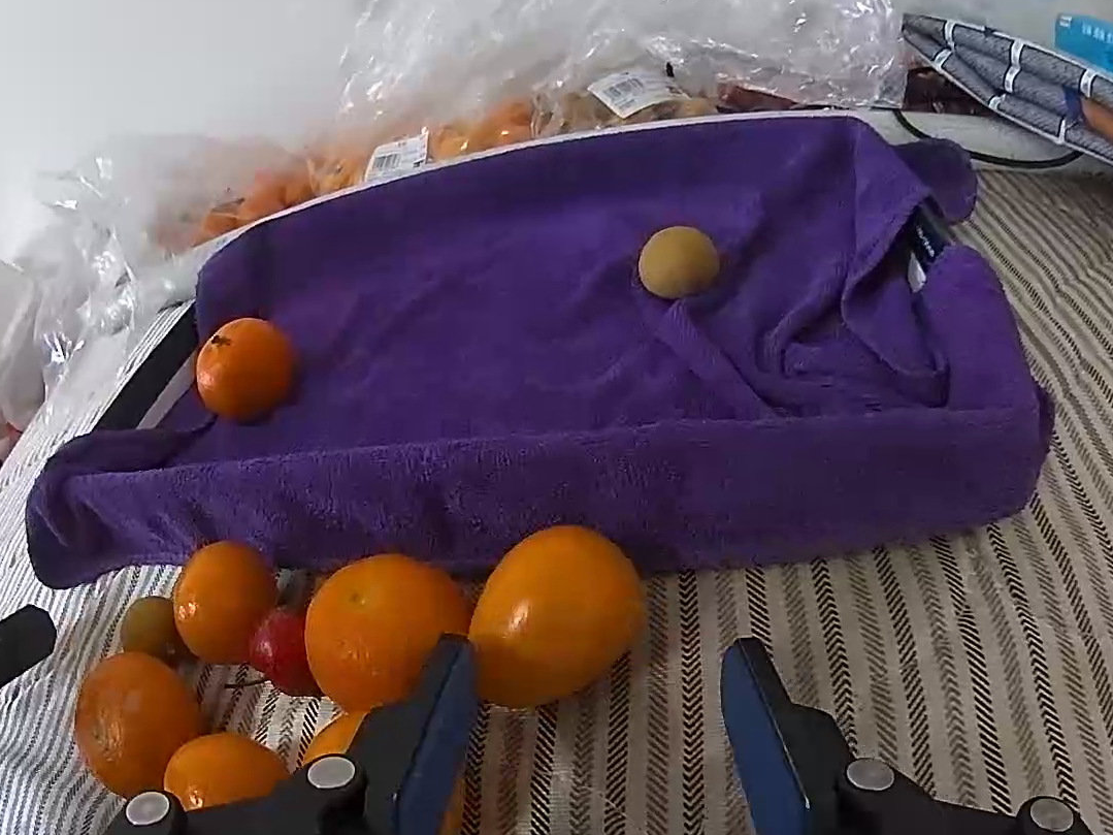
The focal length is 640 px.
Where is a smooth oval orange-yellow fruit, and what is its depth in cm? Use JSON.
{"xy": [559, 609], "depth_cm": 11.9}
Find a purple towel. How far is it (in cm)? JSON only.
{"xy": [495, 381], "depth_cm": 20.7}
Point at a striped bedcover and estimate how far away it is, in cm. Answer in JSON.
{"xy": [966, 651], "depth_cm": 11.9}
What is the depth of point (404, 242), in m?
0.29
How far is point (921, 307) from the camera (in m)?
0.17
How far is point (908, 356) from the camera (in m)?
0.17
